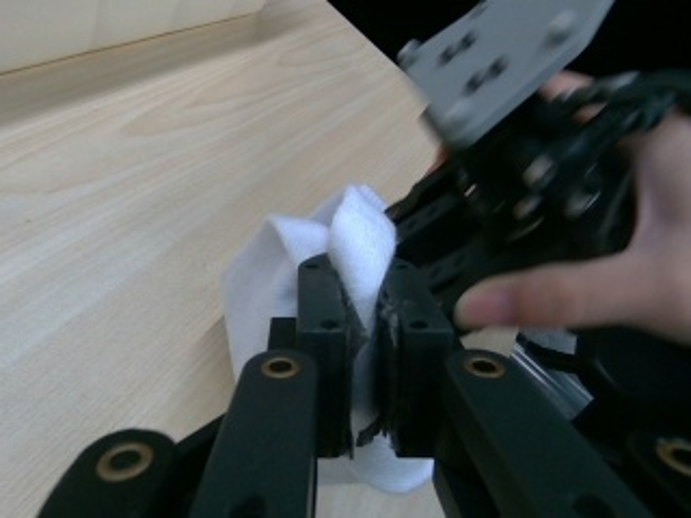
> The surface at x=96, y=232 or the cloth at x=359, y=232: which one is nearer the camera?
cloth at x=359, y=232
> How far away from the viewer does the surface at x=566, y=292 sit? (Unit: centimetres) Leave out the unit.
15.4
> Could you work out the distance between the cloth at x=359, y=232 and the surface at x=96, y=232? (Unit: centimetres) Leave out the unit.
15.5
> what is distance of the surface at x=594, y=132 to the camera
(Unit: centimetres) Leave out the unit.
14.2
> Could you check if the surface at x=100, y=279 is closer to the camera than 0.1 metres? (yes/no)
no
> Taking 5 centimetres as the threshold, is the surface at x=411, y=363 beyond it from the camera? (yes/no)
yes
